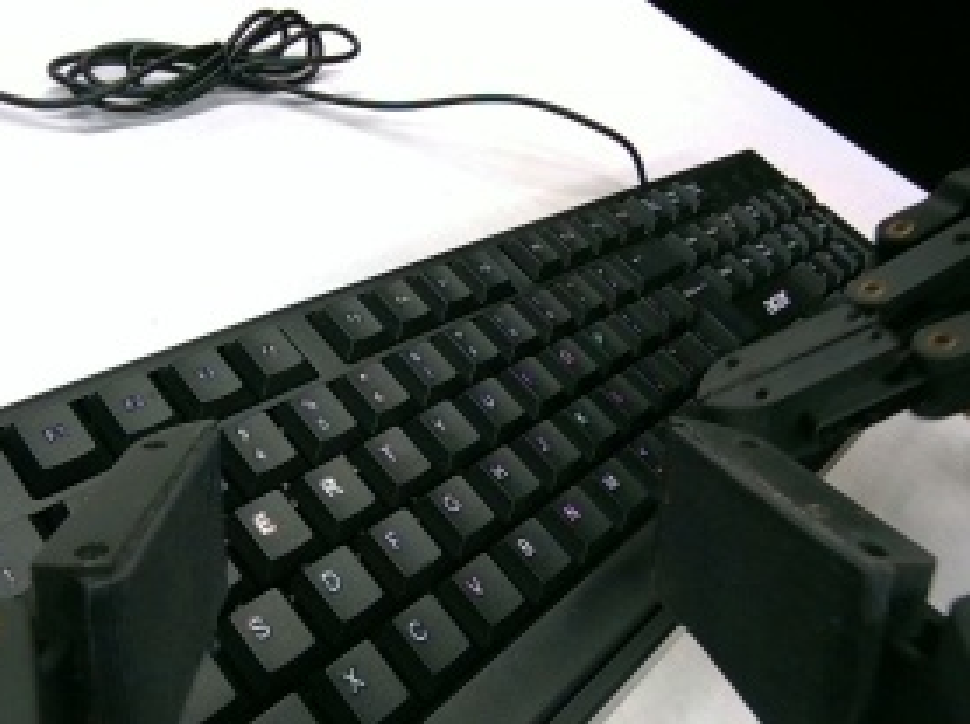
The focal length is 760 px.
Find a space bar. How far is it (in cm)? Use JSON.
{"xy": [492, 715], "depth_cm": 15.6}
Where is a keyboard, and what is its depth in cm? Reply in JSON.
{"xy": [439, 403], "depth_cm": 21.0}
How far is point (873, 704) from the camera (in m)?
0.071
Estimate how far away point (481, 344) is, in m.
0.222
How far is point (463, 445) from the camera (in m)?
0.195
